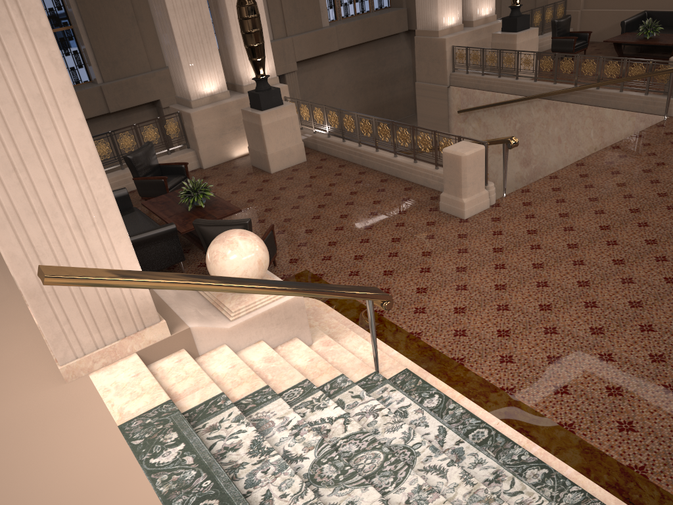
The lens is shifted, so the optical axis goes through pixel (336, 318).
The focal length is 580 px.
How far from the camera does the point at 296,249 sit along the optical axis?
7.13 m

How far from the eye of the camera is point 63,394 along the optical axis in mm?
3716

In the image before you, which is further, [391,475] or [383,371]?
[383,371]

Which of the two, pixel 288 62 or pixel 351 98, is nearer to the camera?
pixel 288 62

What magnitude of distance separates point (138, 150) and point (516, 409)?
701cm

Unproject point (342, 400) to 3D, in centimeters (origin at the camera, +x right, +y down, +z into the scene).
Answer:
(4, 57, 407)

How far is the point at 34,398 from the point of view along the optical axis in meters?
3.72

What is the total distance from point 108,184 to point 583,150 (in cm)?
961

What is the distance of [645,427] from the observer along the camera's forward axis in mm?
4076

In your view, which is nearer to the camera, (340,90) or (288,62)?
(288,62)

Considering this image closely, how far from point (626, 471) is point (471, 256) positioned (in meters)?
3.12

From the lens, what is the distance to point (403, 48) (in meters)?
20.4

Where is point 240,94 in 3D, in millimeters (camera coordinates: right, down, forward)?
(-1722, -4042, 10424)

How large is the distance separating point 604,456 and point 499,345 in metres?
1.39

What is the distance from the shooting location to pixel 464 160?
6820 mm

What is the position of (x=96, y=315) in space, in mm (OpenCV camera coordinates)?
(-1561, -20, 3763)

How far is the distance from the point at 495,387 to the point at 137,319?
2766mm

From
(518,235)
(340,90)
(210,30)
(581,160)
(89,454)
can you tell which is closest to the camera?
(89,454)

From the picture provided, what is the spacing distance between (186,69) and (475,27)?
673cm

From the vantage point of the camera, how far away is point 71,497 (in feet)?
9.76

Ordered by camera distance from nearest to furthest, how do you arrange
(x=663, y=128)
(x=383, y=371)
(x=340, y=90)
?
(x=383, y=371), (x=663, y=128), (x=340, y=90)

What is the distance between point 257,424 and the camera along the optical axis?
3618mm

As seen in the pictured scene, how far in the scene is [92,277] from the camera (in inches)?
117
